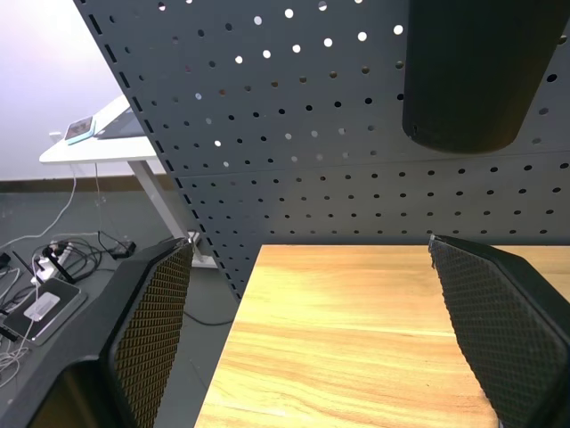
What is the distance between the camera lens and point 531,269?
7.3 cm

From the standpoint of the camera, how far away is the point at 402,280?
1.123ft

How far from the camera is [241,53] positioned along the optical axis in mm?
283

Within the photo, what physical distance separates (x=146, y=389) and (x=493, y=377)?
7.3 cm

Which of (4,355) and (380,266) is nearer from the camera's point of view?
(380,266)

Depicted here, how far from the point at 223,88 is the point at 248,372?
0.835 ft

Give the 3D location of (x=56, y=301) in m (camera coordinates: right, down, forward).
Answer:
(-0.959, 0.365, 1.449)

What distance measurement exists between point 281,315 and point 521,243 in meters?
0.26

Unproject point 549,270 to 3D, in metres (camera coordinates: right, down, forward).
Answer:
(0.235, 0.050, 0.308)

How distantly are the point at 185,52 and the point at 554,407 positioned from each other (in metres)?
0.32

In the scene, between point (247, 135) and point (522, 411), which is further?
point (247, 135)

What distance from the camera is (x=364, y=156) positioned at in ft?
1.08

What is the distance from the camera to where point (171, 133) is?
36.6 cm

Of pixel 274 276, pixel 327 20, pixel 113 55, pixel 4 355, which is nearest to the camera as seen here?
pixel 327 20

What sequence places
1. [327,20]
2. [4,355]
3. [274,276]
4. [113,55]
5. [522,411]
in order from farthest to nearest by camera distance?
[4,355] > [274,276] > [113,55] > [327,20] > [522,411]

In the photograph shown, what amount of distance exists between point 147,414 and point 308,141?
0.28 metres

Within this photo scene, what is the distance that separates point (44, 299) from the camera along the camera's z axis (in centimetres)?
147.3

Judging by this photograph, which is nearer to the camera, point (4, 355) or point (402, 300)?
point (402, 300)

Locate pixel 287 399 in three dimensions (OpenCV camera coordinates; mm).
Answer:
(1, 151, 285)

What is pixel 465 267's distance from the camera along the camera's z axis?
0.09 meters

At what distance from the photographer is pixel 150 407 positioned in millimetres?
71

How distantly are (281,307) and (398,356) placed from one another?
0.12 metres

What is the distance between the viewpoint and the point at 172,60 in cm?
30.3
